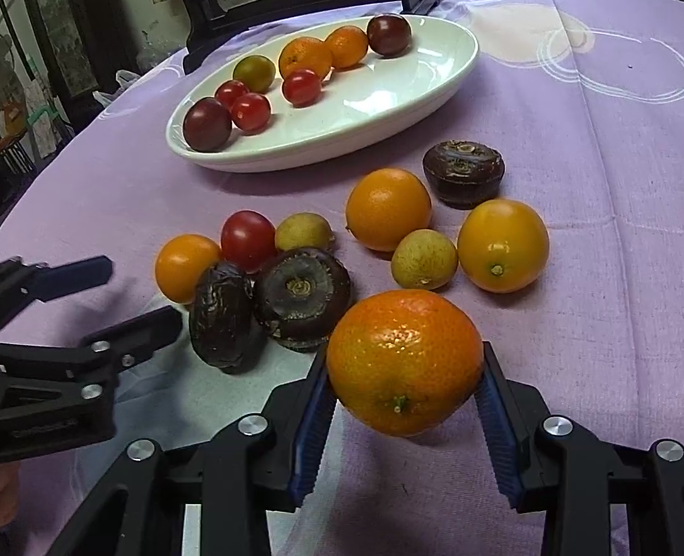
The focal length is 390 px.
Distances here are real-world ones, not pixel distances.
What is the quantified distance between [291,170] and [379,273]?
109 millimetres

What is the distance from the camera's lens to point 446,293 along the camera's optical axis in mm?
161

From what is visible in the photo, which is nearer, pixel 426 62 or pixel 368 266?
pixel 368 266

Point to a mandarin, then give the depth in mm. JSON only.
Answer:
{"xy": [405, 361], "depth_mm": 92}

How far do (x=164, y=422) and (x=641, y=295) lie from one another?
0.718ft

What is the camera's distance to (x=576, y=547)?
4.1 centimetres

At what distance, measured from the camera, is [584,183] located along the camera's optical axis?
0.560 feet

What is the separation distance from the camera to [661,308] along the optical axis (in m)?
0.12

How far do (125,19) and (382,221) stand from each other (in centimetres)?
177.8

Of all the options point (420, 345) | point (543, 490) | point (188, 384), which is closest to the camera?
point (543, 490)

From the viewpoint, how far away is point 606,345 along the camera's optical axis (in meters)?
0.12

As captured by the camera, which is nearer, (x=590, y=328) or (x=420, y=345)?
(x=420, y=345)

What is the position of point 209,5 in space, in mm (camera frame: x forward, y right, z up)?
(488, -235, 424)

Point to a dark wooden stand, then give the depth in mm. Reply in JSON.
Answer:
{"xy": [306, 0], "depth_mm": 430}

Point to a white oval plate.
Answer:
(405, 102)

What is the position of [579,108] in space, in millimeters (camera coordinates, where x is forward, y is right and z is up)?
(205, 155, 113)

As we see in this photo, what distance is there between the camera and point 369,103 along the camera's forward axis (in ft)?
0.87

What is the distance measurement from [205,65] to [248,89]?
255 mm

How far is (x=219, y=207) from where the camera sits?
24.3 centimetres

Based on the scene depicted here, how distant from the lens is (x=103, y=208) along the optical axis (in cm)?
30.3
